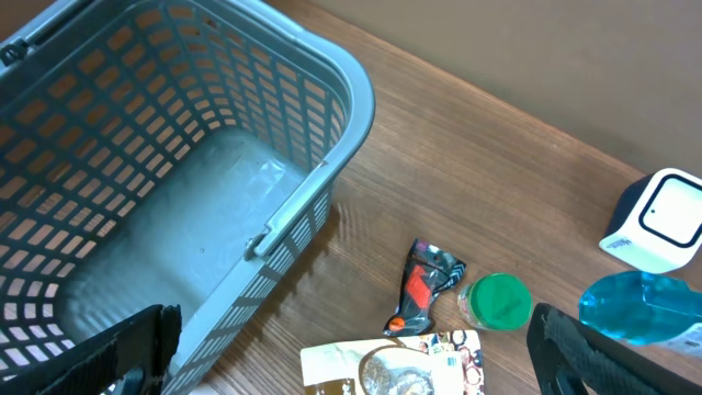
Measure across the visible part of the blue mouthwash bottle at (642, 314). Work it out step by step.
Physical size: about 4.5 cm
Edges: (637, 343), (651, 275)
Size in pixels = sqrt((651 - 637)^2 + (343 - 275)^2) = 69 px
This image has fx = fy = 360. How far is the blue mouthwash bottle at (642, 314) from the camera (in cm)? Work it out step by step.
Depth = focal length * physical size / size in pixels = 360 * 4.5 / 69 = 23.5 cm
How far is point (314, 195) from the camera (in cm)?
25.8
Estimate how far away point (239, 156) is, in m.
0.557
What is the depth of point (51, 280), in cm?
46.0
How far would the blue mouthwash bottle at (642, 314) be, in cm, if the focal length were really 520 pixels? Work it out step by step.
Depth = focal length * physical size / size in pixels = 520 * 4.5 / 69 = 33.9 cm
